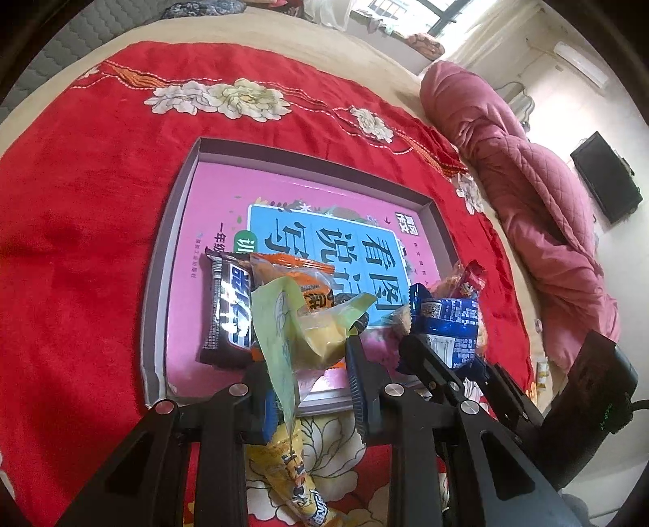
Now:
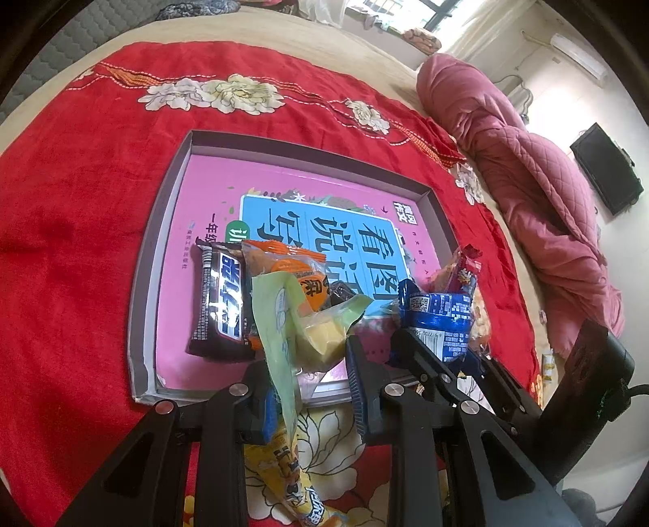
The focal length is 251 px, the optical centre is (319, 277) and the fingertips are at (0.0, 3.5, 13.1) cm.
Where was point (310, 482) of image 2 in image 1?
[314, 485]
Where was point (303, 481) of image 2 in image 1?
[307, 484]
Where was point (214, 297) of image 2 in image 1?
[225, 307]
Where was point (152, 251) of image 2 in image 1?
[162, 260]
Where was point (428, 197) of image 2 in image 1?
[430, 208]
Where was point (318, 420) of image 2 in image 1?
[322, 426]
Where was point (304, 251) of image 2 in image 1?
[309, 262]
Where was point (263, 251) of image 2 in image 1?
[271, 263]
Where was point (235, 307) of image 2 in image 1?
[245, 318]
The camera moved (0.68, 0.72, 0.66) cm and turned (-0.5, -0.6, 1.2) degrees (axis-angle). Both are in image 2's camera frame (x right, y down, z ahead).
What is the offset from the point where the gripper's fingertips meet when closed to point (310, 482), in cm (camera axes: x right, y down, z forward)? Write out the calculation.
In image 1: (314, 485)
Lens distortion: too large to triangulate
Depth ~ 12.3 cm
Right of the camera ~ -0.6 cm
Down from the camera ~ 13.4 cm
Offset = (right, down, depth) - fingertips = (-0.6, 13.4, 12.3) - (0.0, 3.5, 13.1) = (-0.6, 9.9, -0.8) cm
Between the fingers? no
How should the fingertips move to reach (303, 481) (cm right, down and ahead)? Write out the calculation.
In image 1: (307, 484)
Lens distortion: too large to triangulate
Depth ~ 11.6 cm
Right of the camera ~ -1.0 cm
Down from the camera ~ 12.6 cm
Offset = (right, down, depth) - fingertips = (-1.0, 12.6, 11.6) - (0.0, 3.5, 13.1) = (-1.0, 9.1, -1.5) cm
Between the fingers? no
